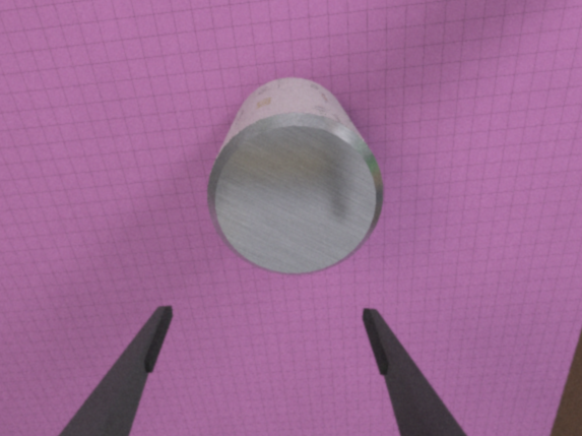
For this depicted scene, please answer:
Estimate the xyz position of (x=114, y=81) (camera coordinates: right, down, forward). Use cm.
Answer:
(-10.9, -8.4, 24.9)

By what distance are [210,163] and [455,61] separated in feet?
0.540

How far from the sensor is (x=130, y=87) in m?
0.251

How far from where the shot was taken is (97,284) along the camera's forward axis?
31.4 centimetres

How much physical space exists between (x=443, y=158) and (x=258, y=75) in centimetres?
13.3

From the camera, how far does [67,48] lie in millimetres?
240

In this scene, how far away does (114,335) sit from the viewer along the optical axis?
1.108ft

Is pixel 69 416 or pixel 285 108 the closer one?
pixel 285 108

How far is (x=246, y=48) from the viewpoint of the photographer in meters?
0.243

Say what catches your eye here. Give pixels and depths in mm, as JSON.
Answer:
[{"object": "can", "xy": [294, 181], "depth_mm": 163}]

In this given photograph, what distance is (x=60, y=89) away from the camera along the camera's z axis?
25.1 cm

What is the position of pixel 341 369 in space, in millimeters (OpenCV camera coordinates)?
(45, 134, 358)

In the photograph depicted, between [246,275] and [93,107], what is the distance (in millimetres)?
157

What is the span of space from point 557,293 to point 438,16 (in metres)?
0.232

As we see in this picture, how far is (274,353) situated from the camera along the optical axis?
0.349m

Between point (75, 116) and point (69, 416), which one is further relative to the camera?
point (69, 416)

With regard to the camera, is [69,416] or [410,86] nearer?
[410,86]

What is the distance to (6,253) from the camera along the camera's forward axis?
30.1 centimetres
